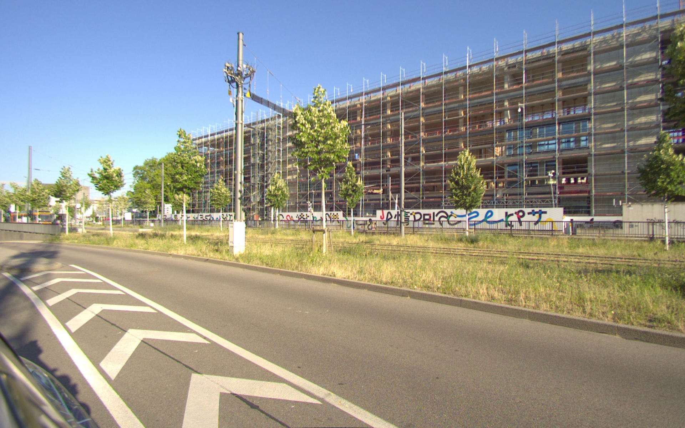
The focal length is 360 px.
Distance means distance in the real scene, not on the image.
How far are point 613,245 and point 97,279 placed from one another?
23189mm

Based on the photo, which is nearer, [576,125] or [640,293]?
[640,293]

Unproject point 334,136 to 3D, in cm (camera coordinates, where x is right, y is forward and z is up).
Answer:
(-10, 1211, 251)

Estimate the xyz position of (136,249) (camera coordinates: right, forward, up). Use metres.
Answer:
(-9.71, 17.22, -1.71)

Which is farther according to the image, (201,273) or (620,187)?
(620,187)

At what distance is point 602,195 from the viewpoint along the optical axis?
35.8 metres

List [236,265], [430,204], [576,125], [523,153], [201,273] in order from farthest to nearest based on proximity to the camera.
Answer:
1. [430,204]
2. [523,153]
3. [576,125]
4. [236,265]
5. [201,273]

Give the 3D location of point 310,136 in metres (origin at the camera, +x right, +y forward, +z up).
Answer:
(-0.89, 11.97, 2.48)

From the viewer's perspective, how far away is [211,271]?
32.8 ft

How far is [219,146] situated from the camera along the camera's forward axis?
7921 centimetres

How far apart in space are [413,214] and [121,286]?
36.4 m

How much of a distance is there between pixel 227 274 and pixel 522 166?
40.0 metres

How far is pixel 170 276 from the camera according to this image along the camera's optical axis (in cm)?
939

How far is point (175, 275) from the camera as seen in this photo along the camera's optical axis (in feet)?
31.4

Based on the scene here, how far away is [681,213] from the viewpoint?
2814 cm

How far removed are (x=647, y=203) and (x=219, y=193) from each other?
44.6 meters

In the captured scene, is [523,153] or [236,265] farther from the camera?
[523,153]

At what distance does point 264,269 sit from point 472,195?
18533mm

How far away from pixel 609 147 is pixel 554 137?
5.09 metres

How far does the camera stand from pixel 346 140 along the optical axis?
41.5 feet

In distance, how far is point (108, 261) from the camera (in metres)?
13.1

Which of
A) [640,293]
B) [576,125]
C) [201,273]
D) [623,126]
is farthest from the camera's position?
[576,125]

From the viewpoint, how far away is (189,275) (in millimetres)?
9275
